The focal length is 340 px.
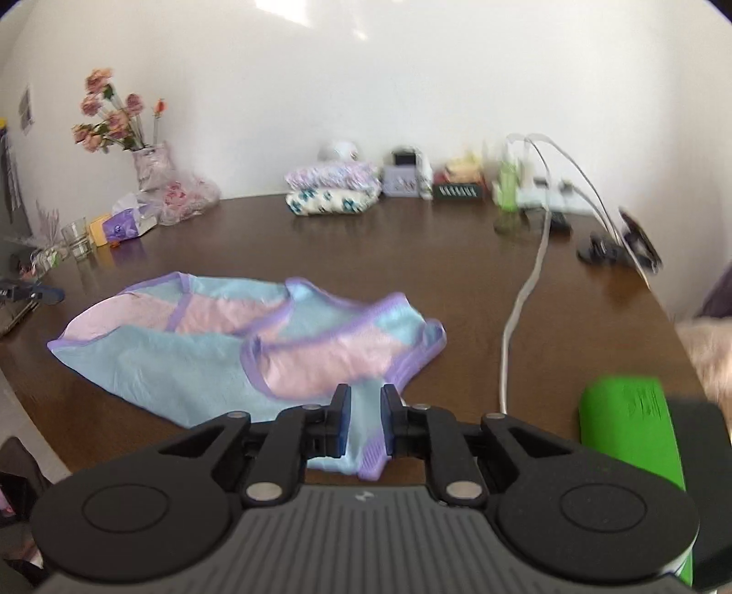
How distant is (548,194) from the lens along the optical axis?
1.817 ft

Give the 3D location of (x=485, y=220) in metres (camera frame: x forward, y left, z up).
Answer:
(0.486, -0.181, 0.135)

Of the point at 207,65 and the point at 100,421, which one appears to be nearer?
the point at 100,421

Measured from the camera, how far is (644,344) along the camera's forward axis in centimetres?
22.9

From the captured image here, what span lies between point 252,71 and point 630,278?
957 mm

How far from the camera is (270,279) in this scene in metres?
0.41

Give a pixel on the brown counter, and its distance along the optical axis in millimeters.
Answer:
[412,274], 373 millimeters

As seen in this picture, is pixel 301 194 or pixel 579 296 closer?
pixel 579 296

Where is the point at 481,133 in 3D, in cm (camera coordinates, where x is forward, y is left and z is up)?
(65.2, -25.5, 39.0)

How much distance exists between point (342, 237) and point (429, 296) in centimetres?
20.2

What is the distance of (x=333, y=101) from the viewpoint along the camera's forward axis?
719 mm

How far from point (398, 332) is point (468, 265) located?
14.9 centimetres

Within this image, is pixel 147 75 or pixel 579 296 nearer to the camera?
pixel 579 296

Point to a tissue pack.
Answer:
(126, 224)

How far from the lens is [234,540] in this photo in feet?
0.13

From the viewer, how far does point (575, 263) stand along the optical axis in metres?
0.35

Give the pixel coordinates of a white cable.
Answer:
[522, 297]

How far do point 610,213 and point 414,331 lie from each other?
1.763 ft

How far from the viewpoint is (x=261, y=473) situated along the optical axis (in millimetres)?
60

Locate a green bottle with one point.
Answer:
(507, 192)

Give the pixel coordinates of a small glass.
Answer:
[77, 238]

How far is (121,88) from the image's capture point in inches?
33.51
